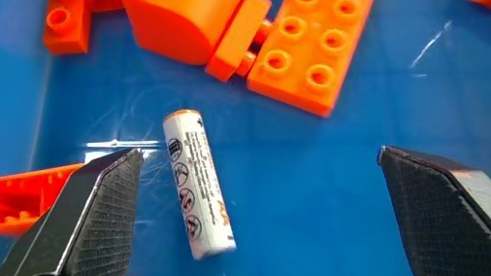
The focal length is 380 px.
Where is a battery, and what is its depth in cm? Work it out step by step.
Location: (198, 184)
Endpoints: (176, 110), (215, 254)
Size in pixels = sqrt((215 - 176)**2 + (254 - 110)**2) = 149 px
Physical size ~ 4.9 cm
Distance from the camera = focal length * physical size / size in pixels = 380 * 4.9 / 149 = 12.5 cm
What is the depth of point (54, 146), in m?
0.143
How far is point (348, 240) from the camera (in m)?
0.122
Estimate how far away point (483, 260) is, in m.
0.062
